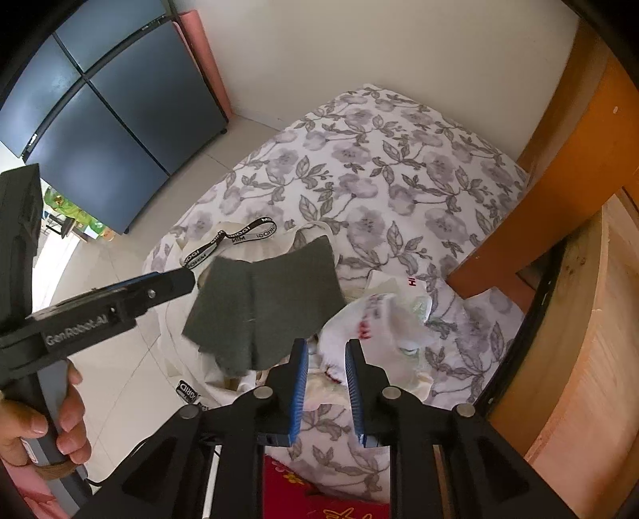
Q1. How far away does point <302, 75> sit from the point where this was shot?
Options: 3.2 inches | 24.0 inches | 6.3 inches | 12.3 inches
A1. 24.0 inches

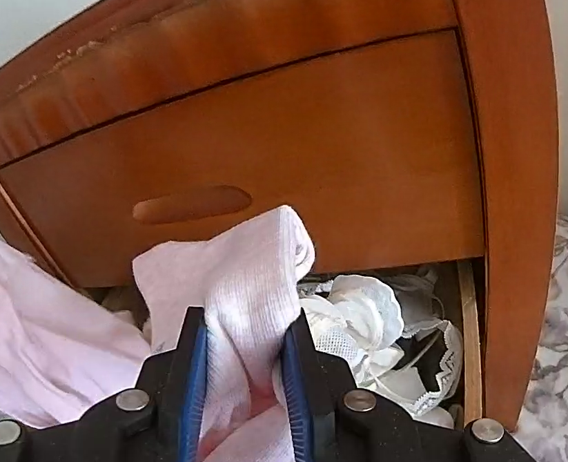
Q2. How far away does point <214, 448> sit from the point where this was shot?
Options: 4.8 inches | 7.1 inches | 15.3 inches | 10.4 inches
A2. 4.8 inches

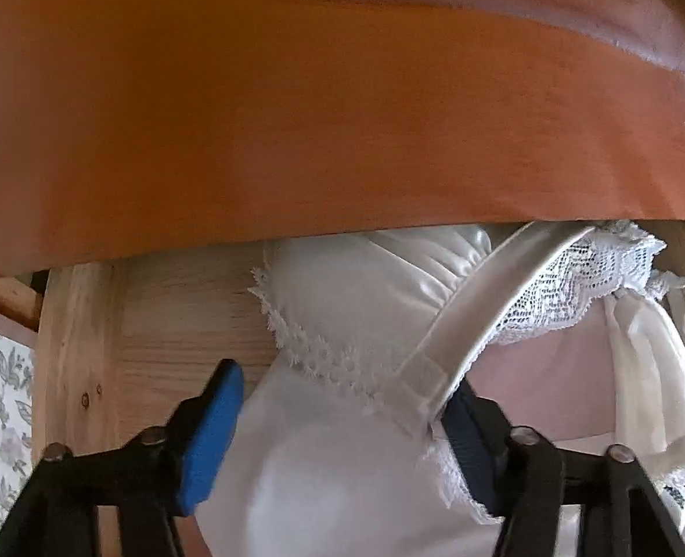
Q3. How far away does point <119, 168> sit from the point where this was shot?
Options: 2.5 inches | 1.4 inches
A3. 2.5 inches

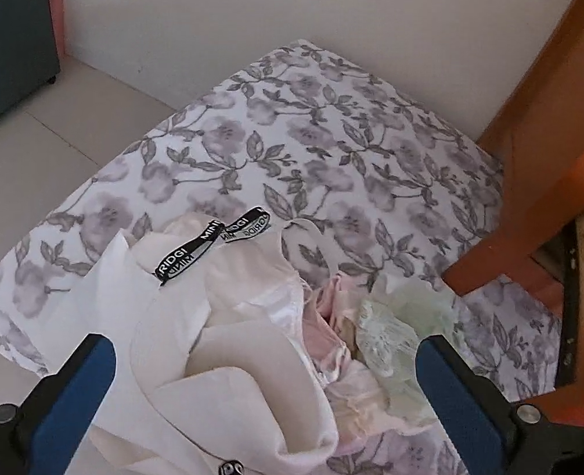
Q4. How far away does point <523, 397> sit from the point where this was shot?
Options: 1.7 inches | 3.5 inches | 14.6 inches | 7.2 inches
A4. 14.6 inches

